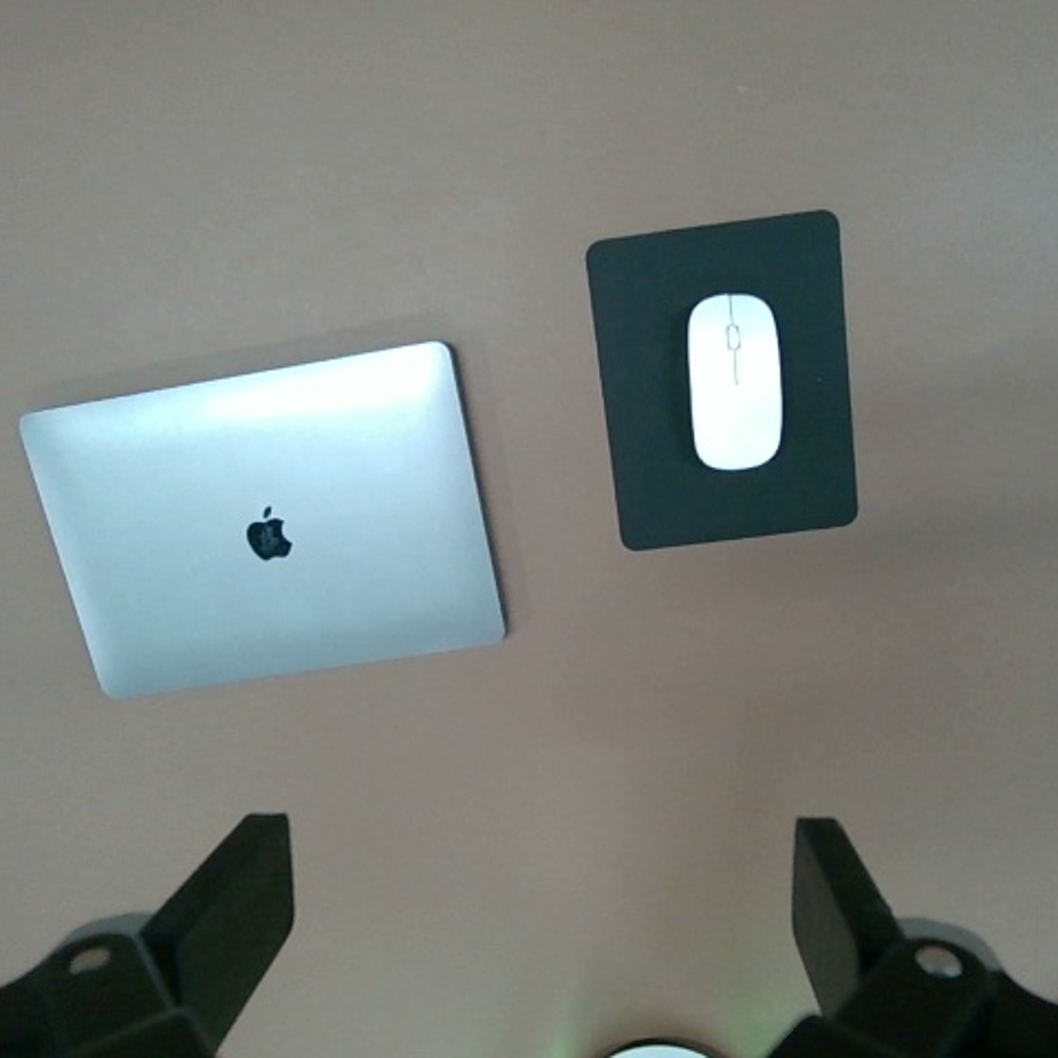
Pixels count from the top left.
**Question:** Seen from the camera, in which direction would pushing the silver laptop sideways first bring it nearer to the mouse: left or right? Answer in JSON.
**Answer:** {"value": "right"}

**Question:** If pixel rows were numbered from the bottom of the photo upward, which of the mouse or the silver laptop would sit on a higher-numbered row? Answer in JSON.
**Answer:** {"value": "the mouse"}

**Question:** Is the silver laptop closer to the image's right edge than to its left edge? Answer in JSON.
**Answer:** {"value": "no"}

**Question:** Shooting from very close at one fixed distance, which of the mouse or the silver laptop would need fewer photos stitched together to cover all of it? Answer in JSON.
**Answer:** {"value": "the mouse"}

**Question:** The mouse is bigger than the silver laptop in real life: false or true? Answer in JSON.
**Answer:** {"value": "false"}

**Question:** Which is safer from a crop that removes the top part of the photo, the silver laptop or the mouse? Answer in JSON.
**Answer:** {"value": "the silver laptop"}

